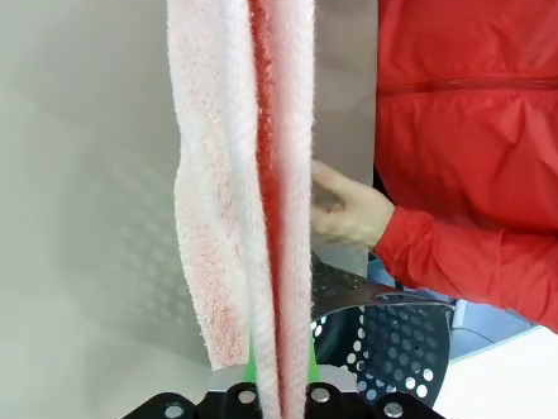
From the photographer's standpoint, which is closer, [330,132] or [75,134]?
[75,134]

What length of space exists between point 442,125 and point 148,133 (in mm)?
329

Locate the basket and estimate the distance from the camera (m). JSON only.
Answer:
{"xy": [395, 355], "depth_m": 0.557}

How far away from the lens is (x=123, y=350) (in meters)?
0.522

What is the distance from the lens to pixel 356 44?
565 millimetres

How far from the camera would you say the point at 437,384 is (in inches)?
19.38

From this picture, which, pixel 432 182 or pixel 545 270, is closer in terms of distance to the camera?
pixel 545 270

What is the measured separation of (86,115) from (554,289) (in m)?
0.530

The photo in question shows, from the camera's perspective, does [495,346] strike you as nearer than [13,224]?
No

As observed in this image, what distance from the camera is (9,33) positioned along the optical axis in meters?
0.403

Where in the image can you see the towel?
(244, 163)

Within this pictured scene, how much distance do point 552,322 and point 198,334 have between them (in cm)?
42.2

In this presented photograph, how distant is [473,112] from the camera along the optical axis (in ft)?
1.462

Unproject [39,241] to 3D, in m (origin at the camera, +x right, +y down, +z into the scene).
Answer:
(-0.265, 0.034, 0.460)

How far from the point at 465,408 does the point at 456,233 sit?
573mm

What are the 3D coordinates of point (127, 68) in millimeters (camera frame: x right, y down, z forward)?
(-164, -154, 463)

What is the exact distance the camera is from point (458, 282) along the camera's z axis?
450 mm

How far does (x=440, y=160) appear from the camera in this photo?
1.685 feet

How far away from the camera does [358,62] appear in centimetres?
57.0
